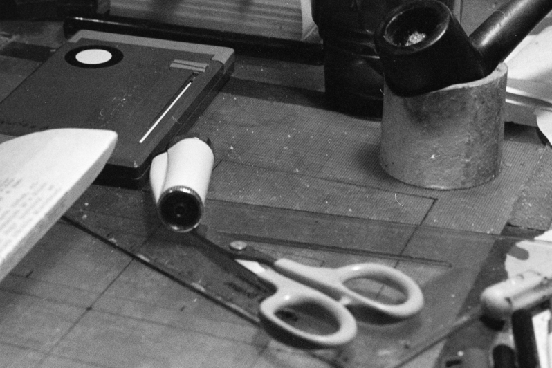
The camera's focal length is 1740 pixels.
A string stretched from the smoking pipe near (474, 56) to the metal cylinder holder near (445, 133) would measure 36 millimetres.
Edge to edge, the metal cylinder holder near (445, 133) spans 57 millimetres.
